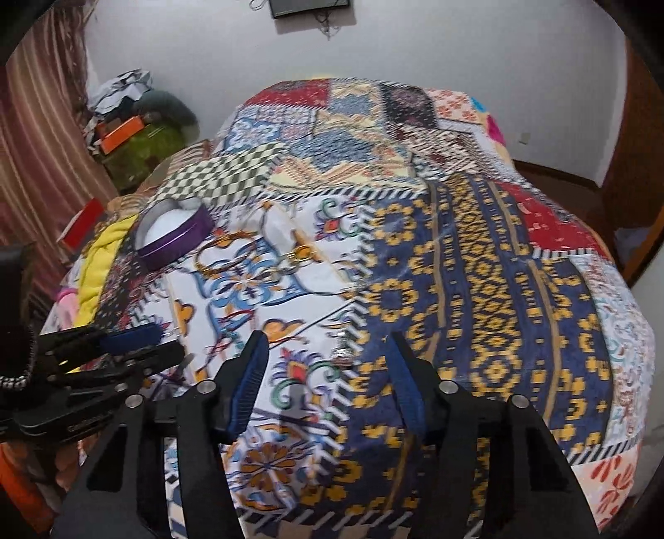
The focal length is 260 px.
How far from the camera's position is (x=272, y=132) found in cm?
54.2

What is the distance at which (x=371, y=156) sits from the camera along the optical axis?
0.327 m

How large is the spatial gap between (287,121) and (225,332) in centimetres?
56.8

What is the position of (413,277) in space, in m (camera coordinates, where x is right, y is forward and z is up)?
(0.072, 0.199, -0.003)

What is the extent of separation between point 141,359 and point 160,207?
235 millimetres

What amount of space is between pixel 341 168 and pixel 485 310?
0.223 m

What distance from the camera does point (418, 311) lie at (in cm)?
17.3

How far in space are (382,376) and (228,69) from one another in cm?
165.9

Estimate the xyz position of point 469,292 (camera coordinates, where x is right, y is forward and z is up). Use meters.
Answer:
(0.099, 0.154, -0.012)

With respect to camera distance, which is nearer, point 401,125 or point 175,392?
point 175,392

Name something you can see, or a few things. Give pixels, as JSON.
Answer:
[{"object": "silver ring", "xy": [342, 350]}, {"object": "striped curtain", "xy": [37, 145]}]

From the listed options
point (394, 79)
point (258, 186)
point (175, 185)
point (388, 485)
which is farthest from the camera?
point (394, 79)

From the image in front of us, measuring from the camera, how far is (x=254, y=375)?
9.3 cm

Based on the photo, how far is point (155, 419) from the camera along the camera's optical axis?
6.0cm

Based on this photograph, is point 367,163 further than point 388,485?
Yes

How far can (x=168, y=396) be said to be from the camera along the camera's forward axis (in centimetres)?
14.9

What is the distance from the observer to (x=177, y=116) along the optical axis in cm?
121.0

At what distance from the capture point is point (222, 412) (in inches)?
2.64
